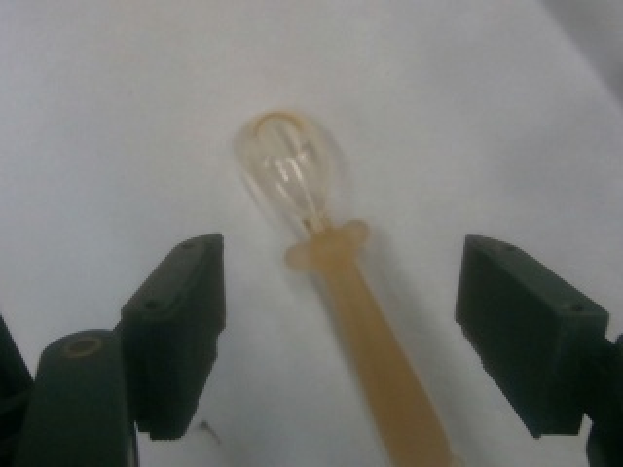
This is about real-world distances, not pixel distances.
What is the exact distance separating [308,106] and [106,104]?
0.246ft

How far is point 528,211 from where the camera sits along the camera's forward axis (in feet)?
0.461

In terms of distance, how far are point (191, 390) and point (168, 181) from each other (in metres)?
0.093

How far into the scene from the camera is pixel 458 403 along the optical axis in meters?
0.136

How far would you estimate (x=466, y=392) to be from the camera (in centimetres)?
13.6

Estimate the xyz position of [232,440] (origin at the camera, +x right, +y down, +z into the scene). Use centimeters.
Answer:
(-2.6, 6.9, 13.9)

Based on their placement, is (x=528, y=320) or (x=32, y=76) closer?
(x=528, y=320)

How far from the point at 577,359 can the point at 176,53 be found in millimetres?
153

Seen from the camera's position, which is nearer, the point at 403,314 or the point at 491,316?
the point at 491,316

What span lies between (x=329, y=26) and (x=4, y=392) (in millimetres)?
173

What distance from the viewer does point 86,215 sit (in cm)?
15.0

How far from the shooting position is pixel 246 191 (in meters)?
0.147

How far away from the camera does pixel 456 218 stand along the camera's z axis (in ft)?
0.466

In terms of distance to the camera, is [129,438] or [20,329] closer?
[129,438]

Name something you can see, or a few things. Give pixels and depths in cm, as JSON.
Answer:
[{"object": "spoon", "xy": [329, 283], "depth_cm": 14.0}]

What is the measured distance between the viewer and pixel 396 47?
14.9cm

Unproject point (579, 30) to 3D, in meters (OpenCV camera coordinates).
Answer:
(0.092, -0.070, 0.145)

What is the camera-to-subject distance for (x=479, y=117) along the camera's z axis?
145 mm
